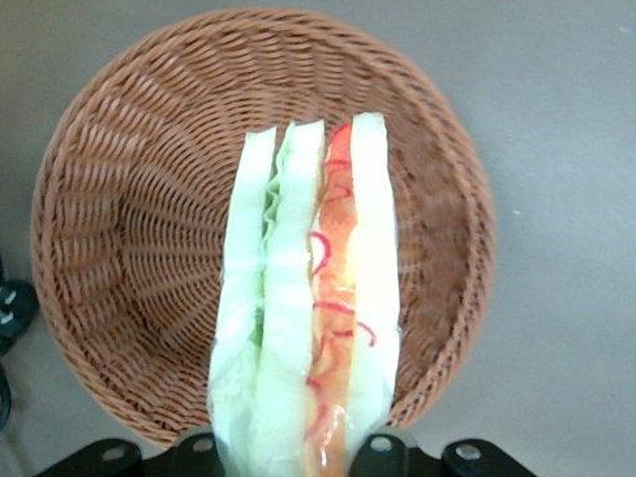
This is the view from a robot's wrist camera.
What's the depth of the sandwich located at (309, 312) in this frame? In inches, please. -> ~5.2 inches.
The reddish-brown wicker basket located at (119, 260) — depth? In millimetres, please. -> ~372 millimetres.
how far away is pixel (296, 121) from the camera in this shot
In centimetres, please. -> ~34.0 centimetres.
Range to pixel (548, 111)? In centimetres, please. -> ~34.0 centimetres.
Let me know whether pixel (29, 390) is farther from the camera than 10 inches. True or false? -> True.
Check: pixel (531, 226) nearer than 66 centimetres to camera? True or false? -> True.
